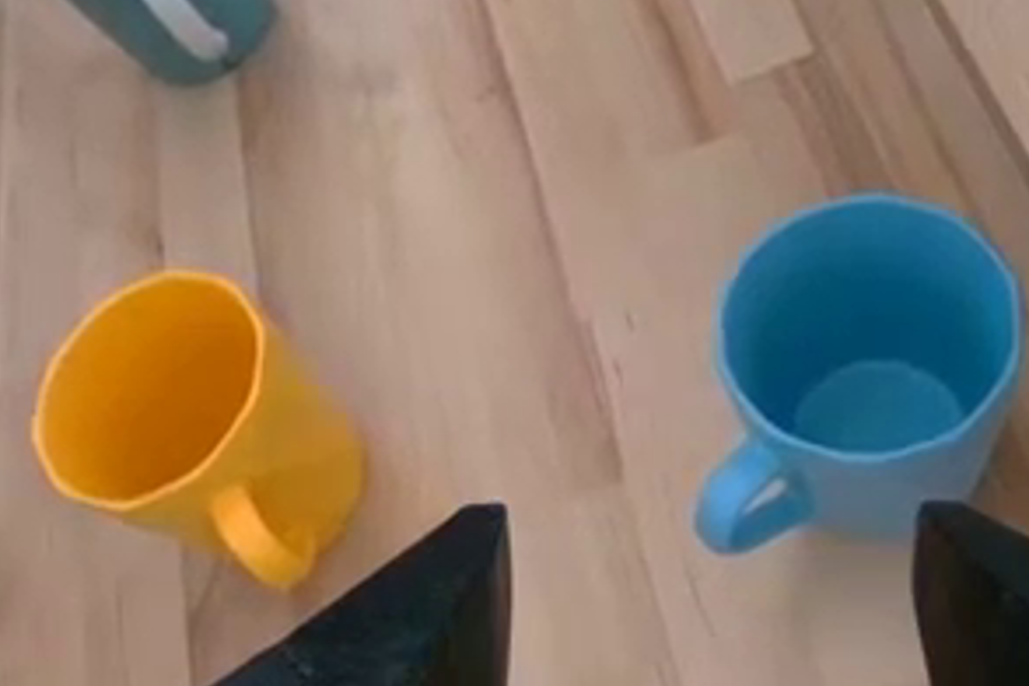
Going by the photo, to move the blue mug near column 873, row 306 to where the yellow mug near column 250, row 432 is, would you go right or left?
Left.
Starting at the yellow mug near column 250, row 432 in the picture, would you move down or up to reach the blue mug near column 873, row 306?
Up.
width of the yellow mug near column 250, row 432 more than 10 centimetres? Yes or no?
No.
